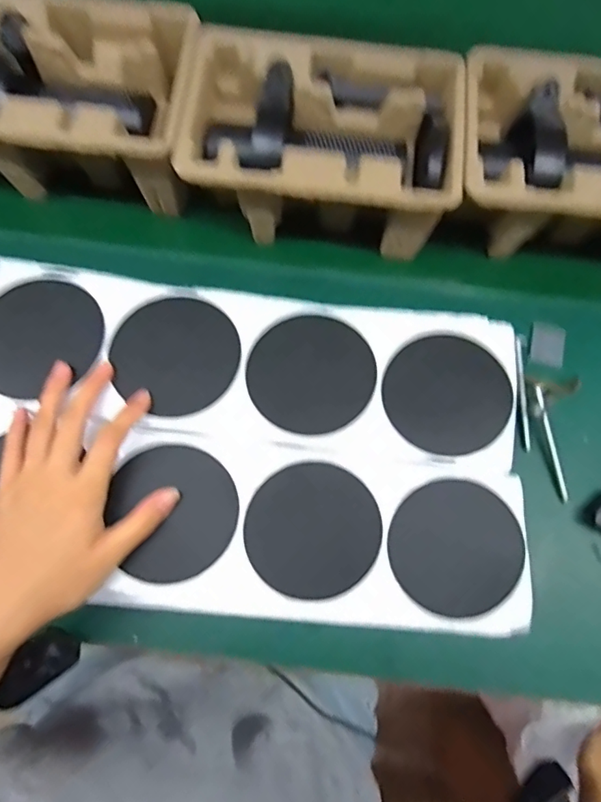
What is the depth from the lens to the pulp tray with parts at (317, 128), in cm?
45.9
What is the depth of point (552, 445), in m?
0.442
